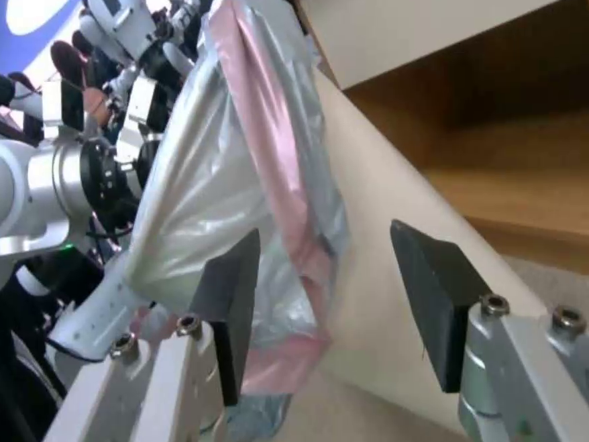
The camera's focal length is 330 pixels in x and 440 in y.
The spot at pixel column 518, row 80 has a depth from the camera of 0.638 meters.
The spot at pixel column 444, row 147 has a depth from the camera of 0.669 meters.
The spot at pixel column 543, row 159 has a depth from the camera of 0.480 meters.
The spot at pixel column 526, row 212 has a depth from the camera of 0.448 meters.
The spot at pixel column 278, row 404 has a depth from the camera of 0.623 meters.
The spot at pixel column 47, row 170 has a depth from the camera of 0.353 meters.
